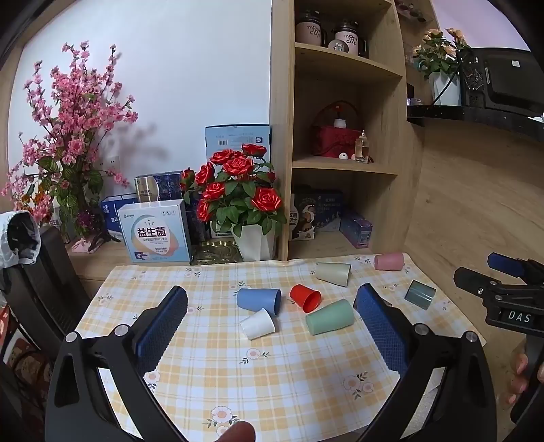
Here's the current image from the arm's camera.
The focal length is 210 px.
front-most of the spot at pixel (122, 245), the spot at pixel (345, 285): The spot at pixel (345, 285).
proximity winner the spot at pixel (394, 291) vs the spot at pixel (216, 87): The spot at pixel (394, 291).
depth to the spot at pixel (423, 177): 63.4 cm.
the spot at pixel (225, 290) distance from viewpoint: 59.3 cm.
